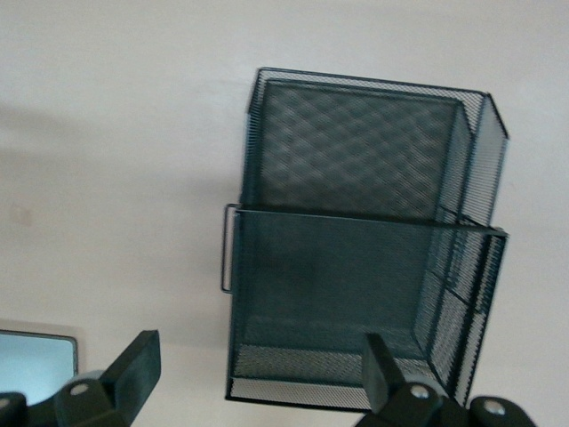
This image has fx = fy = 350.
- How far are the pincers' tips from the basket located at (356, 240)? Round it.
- 12 in
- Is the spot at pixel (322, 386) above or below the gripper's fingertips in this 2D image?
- below
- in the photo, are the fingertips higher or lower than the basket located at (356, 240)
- lower
